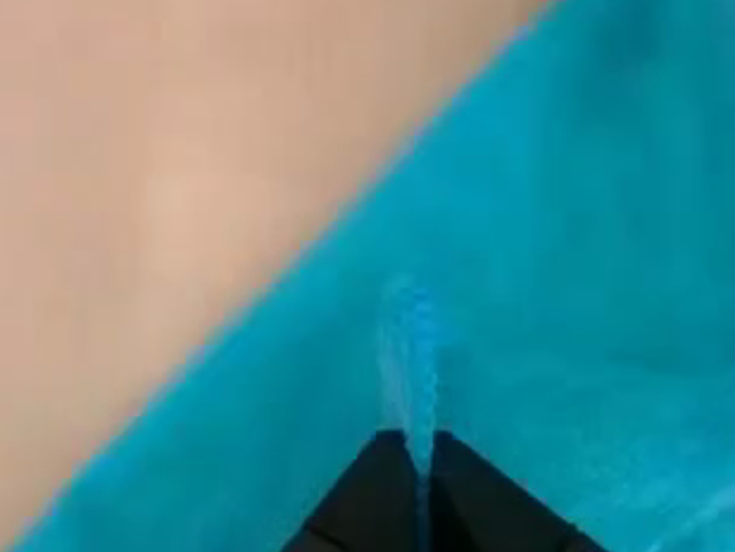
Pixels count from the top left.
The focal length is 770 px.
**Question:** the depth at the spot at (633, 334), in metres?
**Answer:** 0.191

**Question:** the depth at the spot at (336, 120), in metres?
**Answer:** 0.206

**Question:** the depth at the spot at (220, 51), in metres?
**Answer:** 0.210

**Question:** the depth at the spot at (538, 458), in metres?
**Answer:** 0.179

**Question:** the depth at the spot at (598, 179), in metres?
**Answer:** 0.202

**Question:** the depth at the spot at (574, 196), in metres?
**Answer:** 0.200

